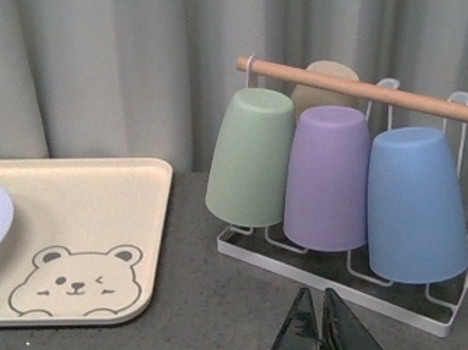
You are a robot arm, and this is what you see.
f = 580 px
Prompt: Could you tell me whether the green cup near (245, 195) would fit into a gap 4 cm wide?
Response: no

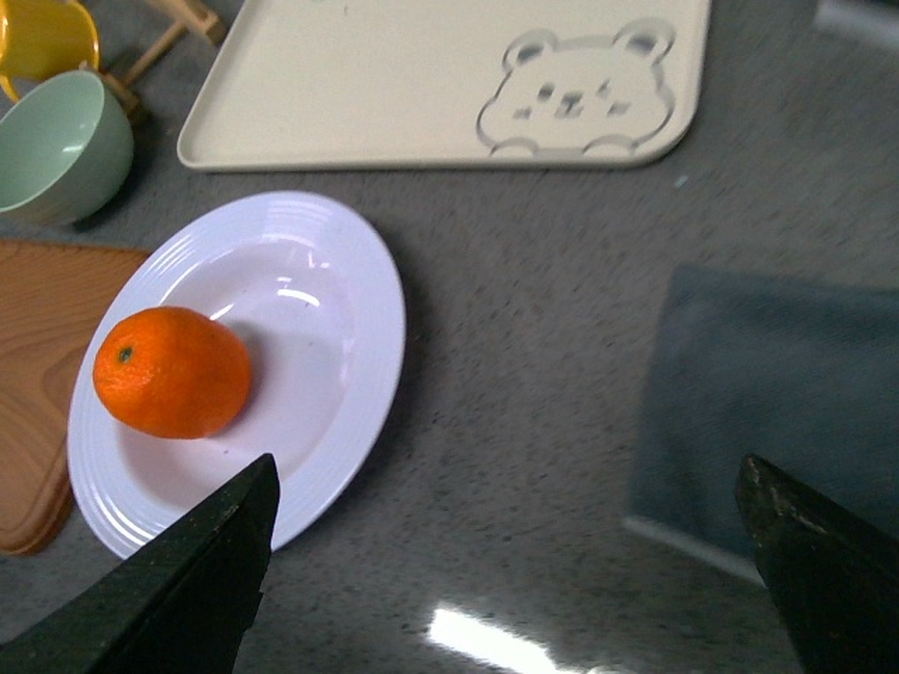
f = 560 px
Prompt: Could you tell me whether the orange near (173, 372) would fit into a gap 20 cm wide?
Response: yes

